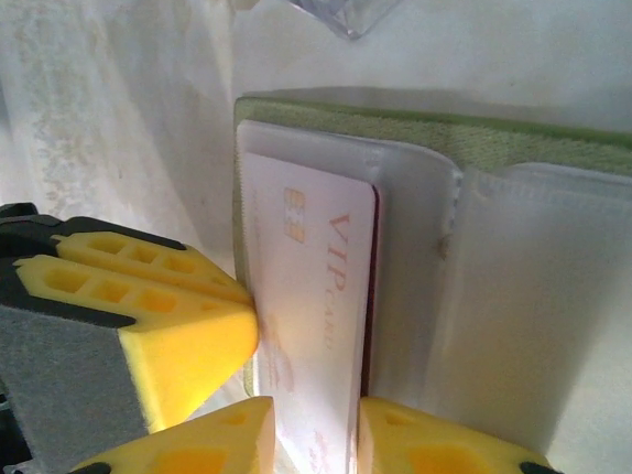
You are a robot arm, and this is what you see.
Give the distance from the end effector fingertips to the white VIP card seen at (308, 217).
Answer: Measured at the fingertips, my distance to the white VIP card seen at (308, 217) is 44 millimeters.
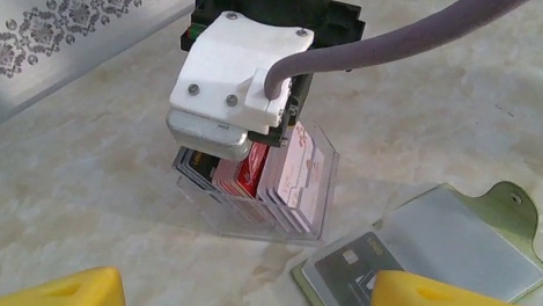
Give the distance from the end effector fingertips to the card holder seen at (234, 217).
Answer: Measured at the fingertips, my distance to the card holder seen at (234, 217) is 295 millimeters.
